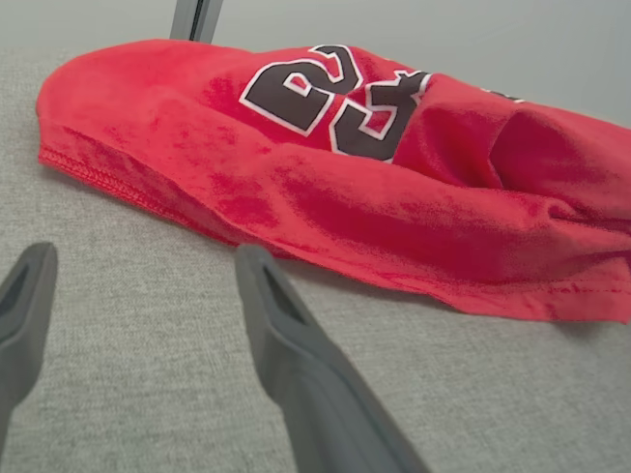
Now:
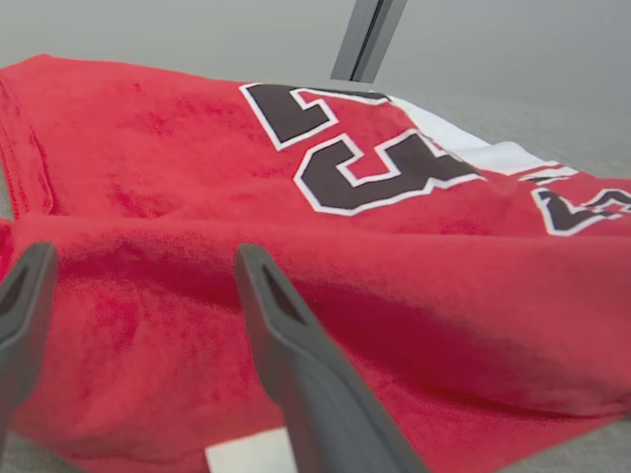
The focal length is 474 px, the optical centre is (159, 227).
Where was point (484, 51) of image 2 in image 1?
[303, 28]
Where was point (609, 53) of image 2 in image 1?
[407, 29]
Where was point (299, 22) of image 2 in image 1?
out of view
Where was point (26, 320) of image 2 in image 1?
on the gripper
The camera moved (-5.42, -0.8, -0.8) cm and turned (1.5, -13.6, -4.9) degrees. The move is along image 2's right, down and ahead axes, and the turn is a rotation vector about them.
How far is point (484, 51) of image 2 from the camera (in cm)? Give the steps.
In image 1: (303, 28)
Lens distortion: too large to triangulate
Depth by eye ≈ 64.0 cm
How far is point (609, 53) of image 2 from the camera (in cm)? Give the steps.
In image 1: (407, 29)
Lens distortion: too large to triangulate
Depth by eye ≈ 62.4 cm
